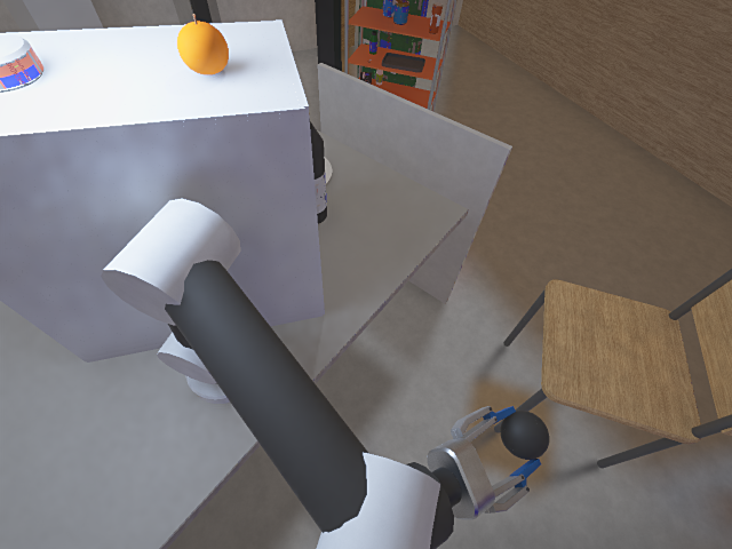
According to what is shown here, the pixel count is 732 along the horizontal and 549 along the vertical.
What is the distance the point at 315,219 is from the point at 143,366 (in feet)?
1.64

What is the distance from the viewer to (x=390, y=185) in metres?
1.15

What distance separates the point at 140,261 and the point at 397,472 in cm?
34.6

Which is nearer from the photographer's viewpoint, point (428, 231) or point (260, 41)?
point (260, 41)

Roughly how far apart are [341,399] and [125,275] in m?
1.18

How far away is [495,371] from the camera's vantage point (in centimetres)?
155.8

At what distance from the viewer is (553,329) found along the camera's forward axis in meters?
1.16

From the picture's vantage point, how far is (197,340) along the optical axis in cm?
40.4

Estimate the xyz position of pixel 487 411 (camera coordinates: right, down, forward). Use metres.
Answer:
(0.171, 0.191, 0.518)

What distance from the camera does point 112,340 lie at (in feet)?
2.39

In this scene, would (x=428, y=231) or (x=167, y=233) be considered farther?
(x=428, y=231)

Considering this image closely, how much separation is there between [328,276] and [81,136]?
585mm

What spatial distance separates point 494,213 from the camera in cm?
213.2

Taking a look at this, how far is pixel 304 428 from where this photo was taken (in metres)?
0.37

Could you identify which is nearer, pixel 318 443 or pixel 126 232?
pixel 318 443

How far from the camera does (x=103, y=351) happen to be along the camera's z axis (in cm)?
75.2

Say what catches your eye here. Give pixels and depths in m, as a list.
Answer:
- ball [524, 435]: 0.516 m

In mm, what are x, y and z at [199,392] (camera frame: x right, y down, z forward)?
(-319, 227, 709)
